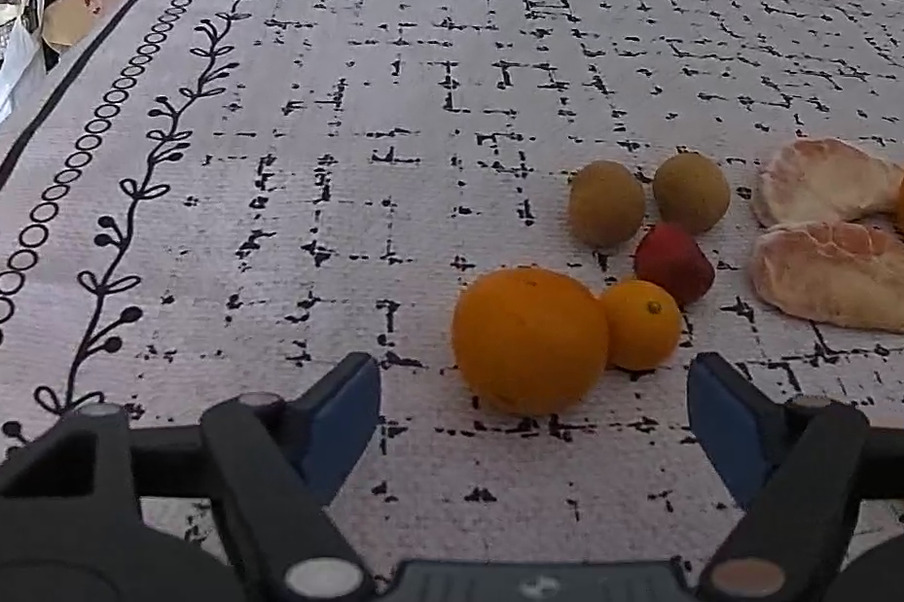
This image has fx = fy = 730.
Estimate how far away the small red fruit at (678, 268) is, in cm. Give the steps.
Actual size ≈ 2.5 cm
Edge pixels: (642, 236), (706, 292)
Size in pixels = √((706 − 642)² + (292 − 236)²) = 85 px
Distance = focal length × actual size ÷ size in pixels = 730 × 2.5 ÷ 85 = 21.5 cm
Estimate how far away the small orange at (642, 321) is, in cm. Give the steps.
Actual size ≈ 2.5 cm
Edge pixels: (636, 280), (650, 370)
Size in pixels = √((650 − 636)² + (370 − 280)²) = 91 px
Distance = focal length × actual size ÷ size in pixels = 730 × 2.5 ÷ 91 = 20.1 cm
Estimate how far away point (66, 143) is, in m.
0.227
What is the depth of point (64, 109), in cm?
24.5
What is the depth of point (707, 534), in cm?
15.3
